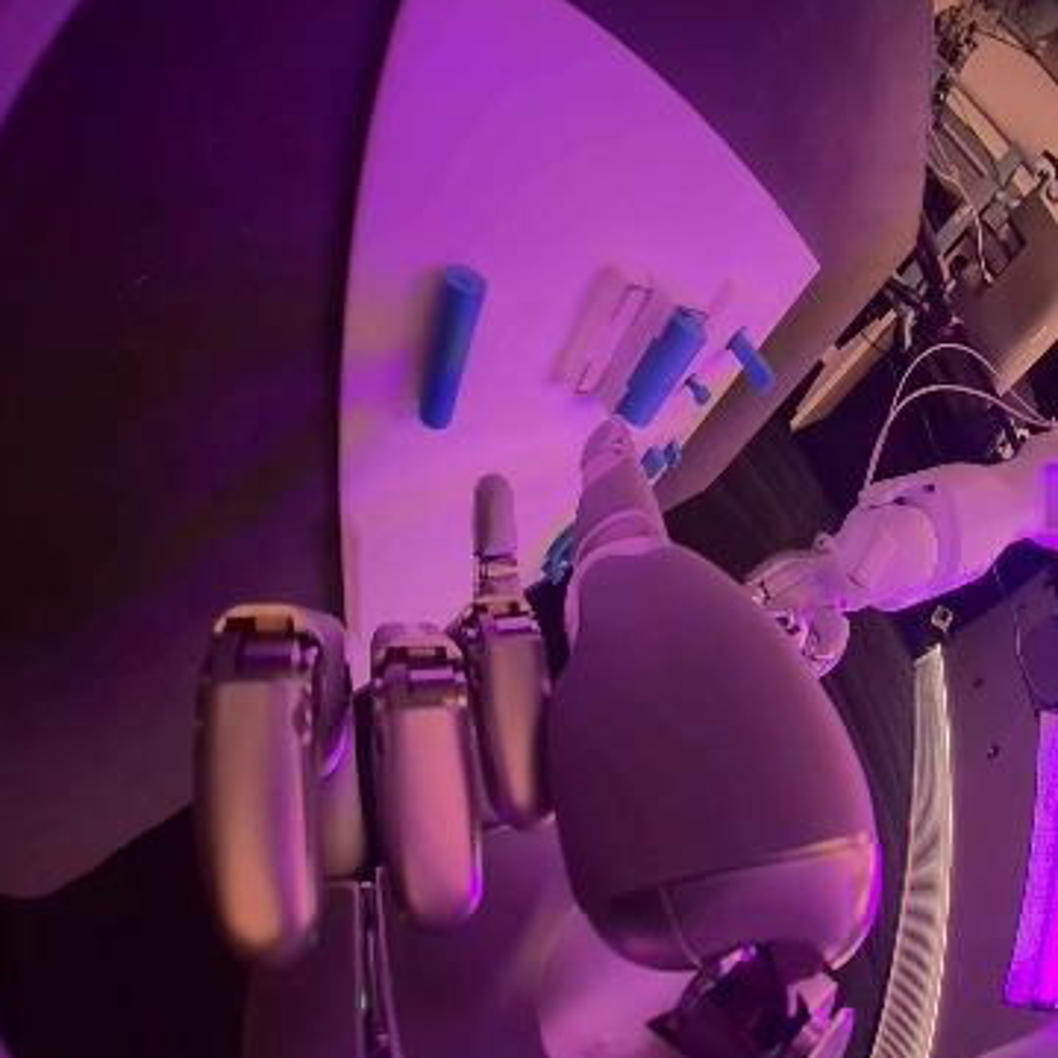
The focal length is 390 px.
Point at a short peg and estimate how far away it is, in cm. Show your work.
Position in the image: (451, 345)
Edges: (426, 423), (467, 270)
Span in the image = √((467 − 426)² + (423 − 270)²) = 158 px
Real span ≈ 4.7 cm
Depth = focal length × real span ÷ span in the image = 390 × 4.7 ÷ 158 = 11.6 cm
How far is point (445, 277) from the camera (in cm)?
10.2
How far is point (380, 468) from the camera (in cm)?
15.6
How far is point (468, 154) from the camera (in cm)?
8.2
